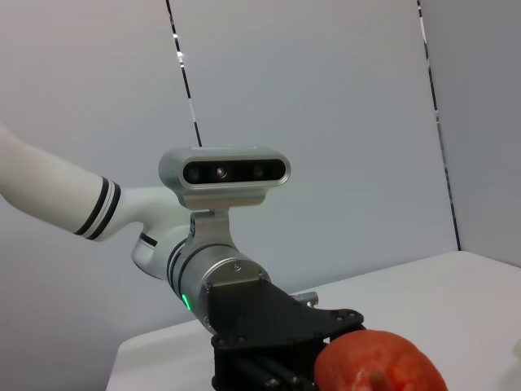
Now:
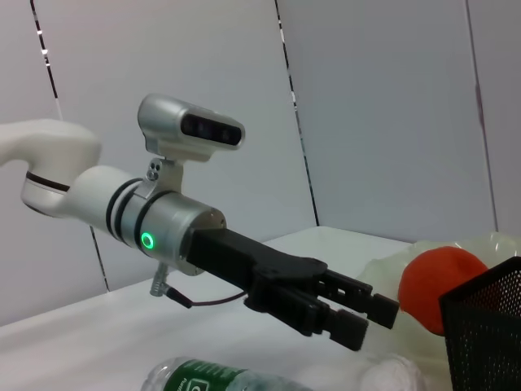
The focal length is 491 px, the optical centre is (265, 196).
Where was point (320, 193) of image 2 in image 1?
[462, 212]
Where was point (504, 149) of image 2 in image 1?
out of view
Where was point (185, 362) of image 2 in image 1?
out of view
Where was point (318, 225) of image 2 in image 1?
[459, 248]
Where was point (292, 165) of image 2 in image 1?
[430, 180]
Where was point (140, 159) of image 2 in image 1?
hidden
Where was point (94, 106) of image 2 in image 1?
[227, 122]
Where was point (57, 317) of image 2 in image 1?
[188, 328]
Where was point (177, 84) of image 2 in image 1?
[308, 96]
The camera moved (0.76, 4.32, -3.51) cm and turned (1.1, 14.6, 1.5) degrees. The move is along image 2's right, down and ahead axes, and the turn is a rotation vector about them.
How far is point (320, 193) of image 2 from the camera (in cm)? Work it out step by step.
In image 1: (462, 212)
Lens distortion: small
Corrected for the turn = (462, 212) rotated by (-1.1, -14.6, -1.5) degrees = (328, 217)
Shift in y = 217 - 193 = 24 px
Pixels from centre = 217 - 196 = 21 px
Depth = (focal length * move down - pixels from centre * move ahead) / shift = (491 * 4.32 - 21 * (-3.51)) / 24 = (2121.12 - (-73.71)) / 24 = 2194.83 / 24 = 91.5 cm
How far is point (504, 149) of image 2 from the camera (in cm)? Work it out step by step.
In image 1: out of view, so can't triangulate
Estimated depth ~ 55.5 cm
